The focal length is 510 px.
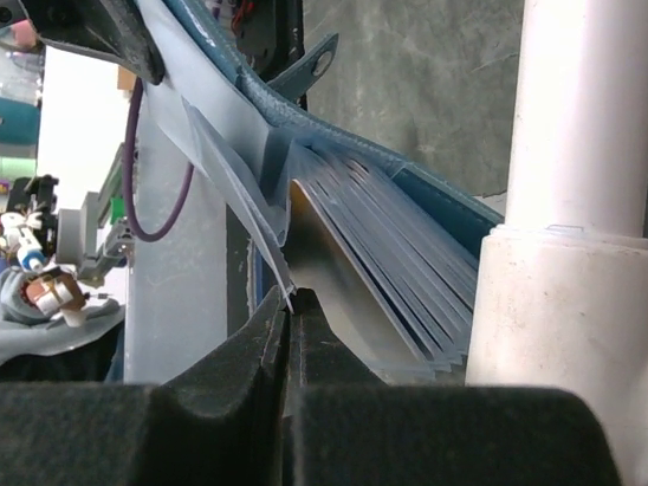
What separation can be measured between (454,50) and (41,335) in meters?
1.074

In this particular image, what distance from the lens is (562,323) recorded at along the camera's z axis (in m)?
0.090

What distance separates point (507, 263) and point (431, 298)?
0.091 ft

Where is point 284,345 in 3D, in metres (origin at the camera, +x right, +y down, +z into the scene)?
(-0.008, 0.020, 0.099)

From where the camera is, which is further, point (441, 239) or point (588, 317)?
point (441, 239)

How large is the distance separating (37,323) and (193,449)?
1172mm

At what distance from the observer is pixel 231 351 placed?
95mm

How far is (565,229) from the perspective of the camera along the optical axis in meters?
0.093

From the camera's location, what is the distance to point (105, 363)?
3.544 ft

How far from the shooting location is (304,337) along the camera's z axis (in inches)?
3.96

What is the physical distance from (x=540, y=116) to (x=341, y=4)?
8.56 inches

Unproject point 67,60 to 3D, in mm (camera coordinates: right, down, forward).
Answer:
(-1208, -859, 2364)

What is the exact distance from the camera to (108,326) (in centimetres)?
112.1

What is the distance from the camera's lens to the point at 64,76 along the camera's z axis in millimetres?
2368

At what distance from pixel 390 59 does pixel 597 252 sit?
0.175 metres

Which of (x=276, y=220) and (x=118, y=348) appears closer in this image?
(x=276, y=220)

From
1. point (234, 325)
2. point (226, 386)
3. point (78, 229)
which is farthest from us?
point (78, 229)

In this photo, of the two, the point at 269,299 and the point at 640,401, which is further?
the point at 269,299

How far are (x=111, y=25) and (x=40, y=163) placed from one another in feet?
8.125

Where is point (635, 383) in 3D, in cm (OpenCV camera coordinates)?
(5.4, 2.4, 8.9)

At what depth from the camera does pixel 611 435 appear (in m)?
0.089

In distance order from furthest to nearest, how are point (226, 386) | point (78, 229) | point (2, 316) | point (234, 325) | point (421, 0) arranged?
1. point (2, 316)
2. point (78, 229)
3. point (234, 325)
4. point (421, 0)
5. point (226, 386)

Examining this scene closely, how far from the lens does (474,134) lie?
7.54 inches
